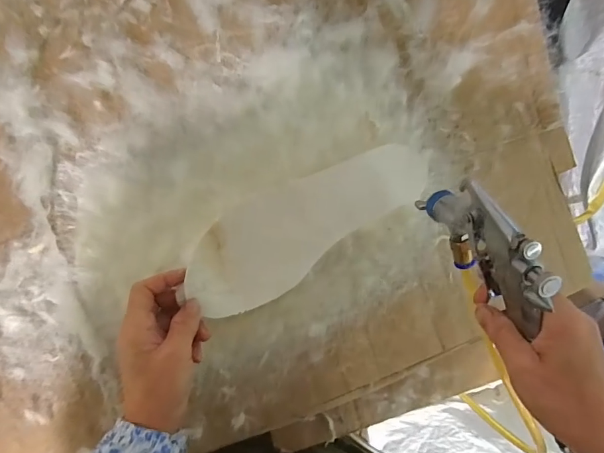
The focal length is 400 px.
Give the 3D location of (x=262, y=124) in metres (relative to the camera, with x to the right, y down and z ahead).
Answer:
(-0.041, -0.105, 0.414)

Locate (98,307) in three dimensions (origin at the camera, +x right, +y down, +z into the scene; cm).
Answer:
(-19.2, 7.7, 37.7)

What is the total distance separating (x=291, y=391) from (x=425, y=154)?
289 millimetres

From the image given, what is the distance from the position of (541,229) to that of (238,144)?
0.361m

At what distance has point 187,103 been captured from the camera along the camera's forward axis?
0.396 metres

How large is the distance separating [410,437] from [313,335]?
0.653m

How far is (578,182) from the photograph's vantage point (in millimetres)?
573

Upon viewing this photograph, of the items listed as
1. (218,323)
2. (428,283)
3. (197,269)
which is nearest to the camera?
(197,269)

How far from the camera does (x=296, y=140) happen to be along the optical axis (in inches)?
16.40

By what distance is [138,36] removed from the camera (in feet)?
1.245

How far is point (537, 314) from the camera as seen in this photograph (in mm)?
269

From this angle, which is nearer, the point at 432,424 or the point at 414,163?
the point at 414,163

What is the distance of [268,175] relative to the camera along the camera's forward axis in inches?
16.06

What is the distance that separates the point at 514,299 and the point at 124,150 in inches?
14.12

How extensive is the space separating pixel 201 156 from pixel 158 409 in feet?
0.759

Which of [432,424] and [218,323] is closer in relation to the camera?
[218,323]

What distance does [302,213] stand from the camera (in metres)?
0.404

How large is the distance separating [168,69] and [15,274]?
25.2 centimetres

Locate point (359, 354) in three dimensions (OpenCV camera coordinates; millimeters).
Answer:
(59, 132, 410)

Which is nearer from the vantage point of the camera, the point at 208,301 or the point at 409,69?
the point at 208,301

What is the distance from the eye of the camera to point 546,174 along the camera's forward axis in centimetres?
47.4

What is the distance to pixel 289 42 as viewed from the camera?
0.410m

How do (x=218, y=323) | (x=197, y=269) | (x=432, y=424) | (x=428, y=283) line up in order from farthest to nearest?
(x=432, y=424)
(x=428, y=283)
(x=218, y=323)
(x=197, y=269)
